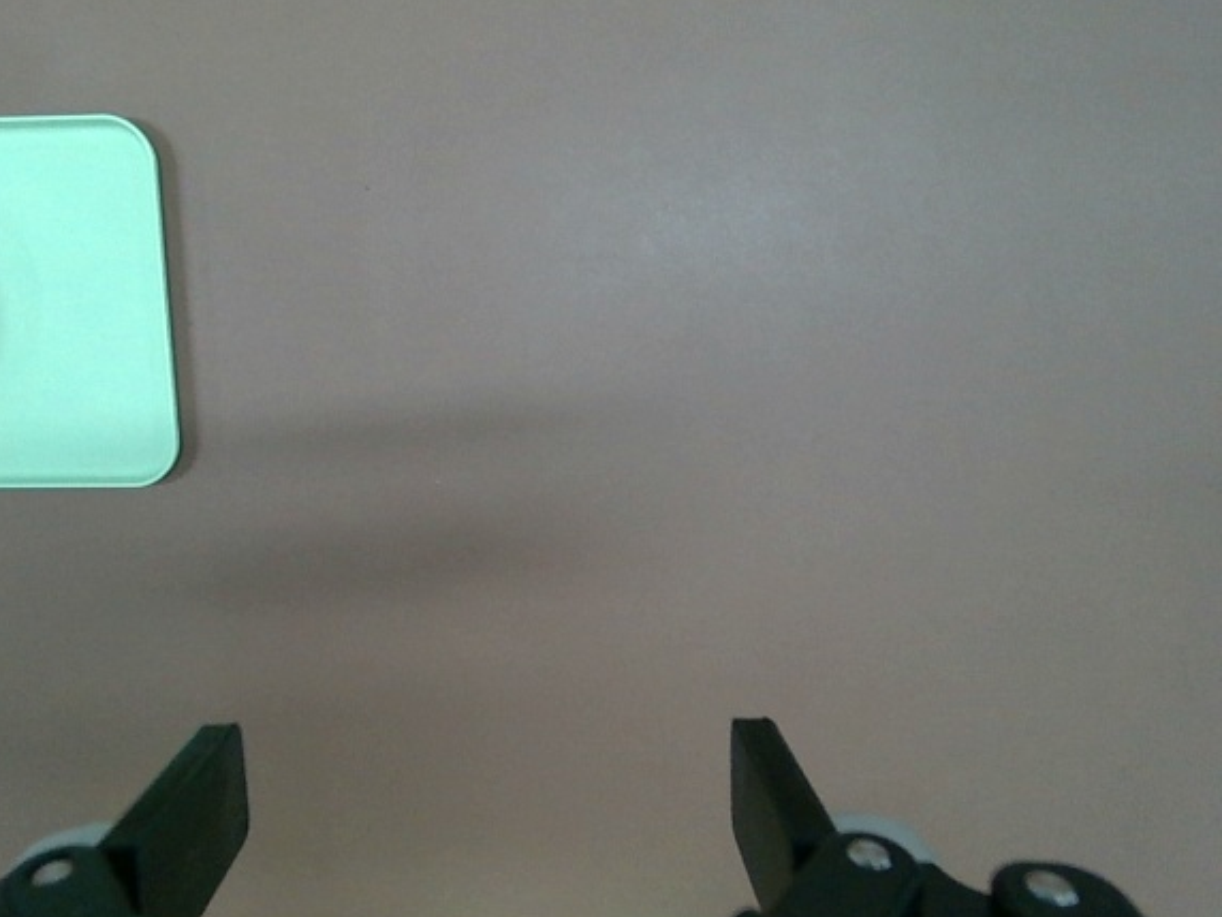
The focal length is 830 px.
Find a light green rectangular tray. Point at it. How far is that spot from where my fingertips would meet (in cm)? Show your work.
Where the fingertips would meet: at (489, 732), depth ~ 16.4 cm
Light green rectangular tray: at (33, 214), depth ~ 59.1 cm
Ahead = object depth - fingertip depth = 59.1 - 16.4 = 42.7 cm
Right of the fingertips ~ -35.8 cm
Down from the fingertips ~ -21.6 cm
Distance = sqrt(ahead**2 + right**2 + down**2) = sqrt(42.7**2 + (-35.8)**2 + (-21.6)**2) = 59.8 cm
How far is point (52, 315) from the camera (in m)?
0.601
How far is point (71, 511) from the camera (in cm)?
62.4
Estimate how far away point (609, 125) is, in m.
0.568
